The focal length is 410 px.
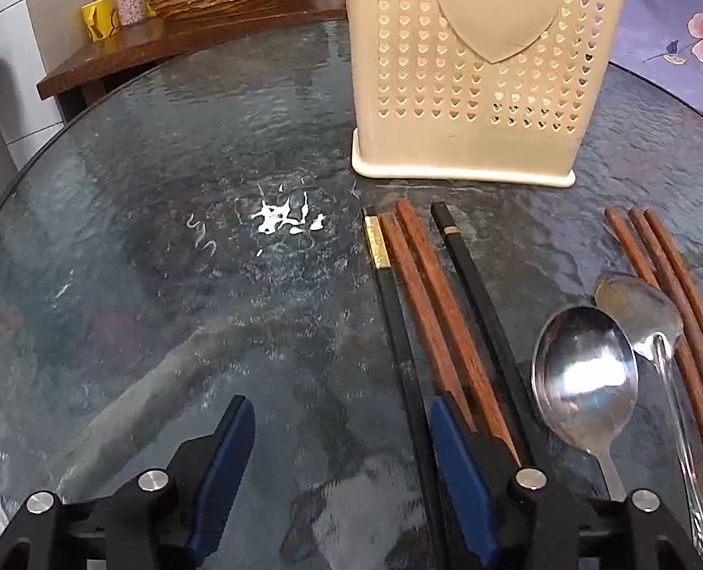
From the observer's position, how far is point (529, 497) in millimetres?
68

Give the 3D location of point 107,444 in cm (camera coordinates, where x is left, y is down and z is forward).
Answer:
(8.9, 5.8, 12.2)

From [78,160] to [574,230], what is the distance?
14.17 inches

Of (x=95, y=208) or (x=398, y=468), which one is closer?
(x=398, y=468)

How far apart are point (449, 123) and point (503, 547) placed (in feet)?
0.62

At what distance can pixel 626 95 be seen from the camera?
357mm

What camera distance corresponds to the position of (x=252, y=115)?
292mm

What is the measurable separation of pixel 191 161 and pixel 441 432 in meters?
0.23

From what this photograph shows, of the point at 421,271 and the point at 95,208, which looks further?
the point at 95,208

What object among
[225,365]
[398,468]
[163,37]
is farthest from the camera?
[163,37]

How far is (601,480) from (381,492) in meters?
0.08

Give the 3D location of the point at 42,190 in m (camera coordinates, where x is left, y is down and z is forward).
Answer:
(0.239, -0.075, 0.245)

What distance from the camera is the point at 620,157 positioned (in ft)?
0.82

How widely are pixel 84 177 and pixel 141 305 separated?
0.16 meters

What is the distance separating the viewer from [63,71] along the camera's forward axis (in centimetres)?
54.4

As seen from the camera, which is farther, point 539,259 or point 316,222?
point 316,222

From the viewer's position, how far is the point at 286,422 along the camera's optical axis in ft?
0.43

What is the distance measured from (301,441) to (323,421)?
10 millimetres

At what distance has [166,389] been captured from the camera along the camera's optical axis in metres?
0.14

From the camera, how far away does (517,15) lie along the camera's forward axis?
5.64 inches

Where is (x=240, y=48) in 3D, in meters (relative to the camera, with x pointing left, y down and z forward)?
(0.141, -0.306, 0.449)

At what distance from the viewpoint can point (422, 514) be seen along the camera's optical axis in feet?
0.35

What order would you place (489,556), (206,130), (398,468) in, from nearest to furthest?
(489,556) → (398,468) → (206,130)
